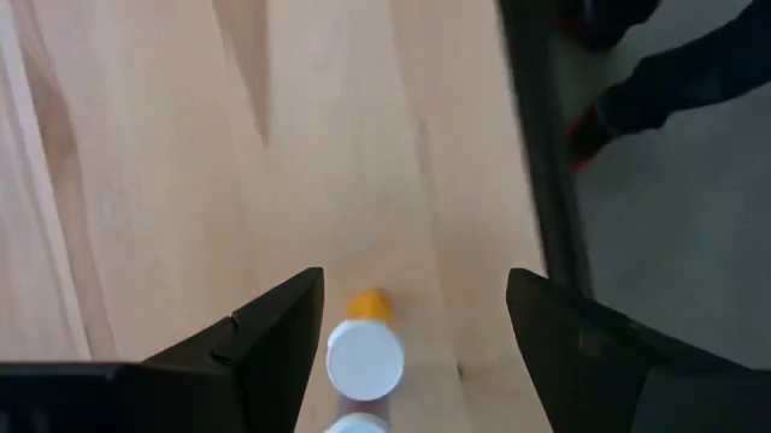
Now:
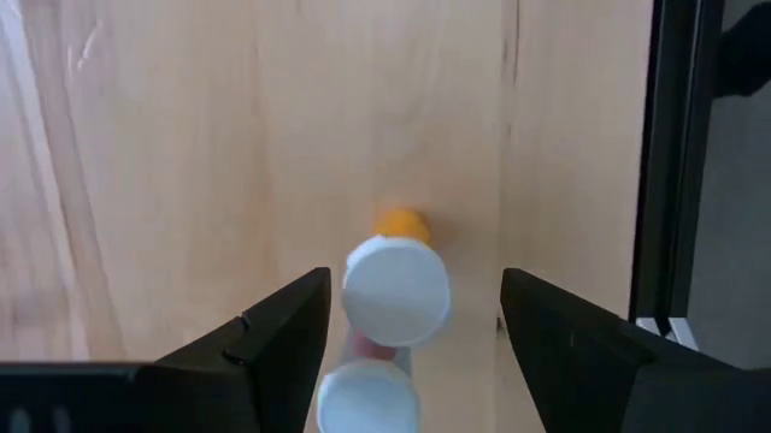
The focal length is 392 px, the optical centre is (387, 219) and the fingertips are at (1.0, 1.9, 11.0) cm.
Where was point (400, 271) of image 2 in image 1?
[365, 346]
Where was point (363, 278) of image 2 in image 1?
[339, 355]
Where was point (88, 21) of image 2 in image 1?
[105, 184]
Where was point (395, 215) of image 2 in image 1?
[362, 296]
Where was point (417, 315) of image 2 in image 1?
[383, 376]
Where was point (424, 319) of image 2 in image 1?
[388, 378]
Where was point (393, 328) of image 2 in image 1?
[367, 388]
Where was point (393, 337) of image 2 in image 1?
[368, 394]
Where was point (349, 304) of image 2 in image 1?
[334, 376]
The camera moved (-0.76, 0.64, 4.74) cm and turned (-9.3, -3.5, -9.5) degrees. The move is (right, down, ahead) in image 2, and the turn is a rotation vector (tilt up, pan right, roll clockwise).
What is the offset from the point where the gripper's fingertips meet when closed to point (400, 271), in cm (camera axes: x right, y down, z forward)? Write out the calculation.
Same point in image 1: (365, 346)
Lens distortion: small
With the camera's turn undone = (365, 346) rotated by (9.3, 3.5, 9.5) degrees = (375, 275)
Shift in x = 375 - 400 = -25 px
Pixels from centre = 375 - 387 = -12 px
Depth = (focal length * move right - pixels from centre * move ahead) / shift = (392 * (-0.76) - (-12) * 4.74) / (-25) = (-297.92 - (-56.88)) / (-25) = -241.04 / (-25) = 9.6 cm
Right of the camera = (x - centre x) * depth / focal length = (400 - 387) * 9.6 / 392 = 0.3 cm
Down from the camera = (y - centre y) * depth / focal length = (271 - 219) * 9.6 / 392 = 1.3 cm
Offset = (right, down, depth) - fingertips = (0.3, 1.3, 9.6) - (1.0, 1.9, 11.0) = (-0.7, -0.6, -1.4) cm
Between the fingers? maybe
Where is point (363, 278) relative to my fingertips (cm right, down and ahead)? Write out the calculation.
Same point in image 1: (339, 355)
Lens distortion: small, but the parallax is too slight for a reliable depth
Estimated depth ~ 9.3 cm
Right of the camera = (x - centre x) * depth / focal length = (363 - 387) * 9.3 / 392 = -0.6 cm
Down from the camera = (y - centre y) * depth / focal length = (278 - 219) * 9.3 / 392 = 1.4 cm
Offset = (right, down, depth) - fingertips = (-0.6, 1.4, 9.3) - (1.0, 1.9, 11.0) = (-1.6, -0.5, -1.7) cm
Between the fingers? maybe
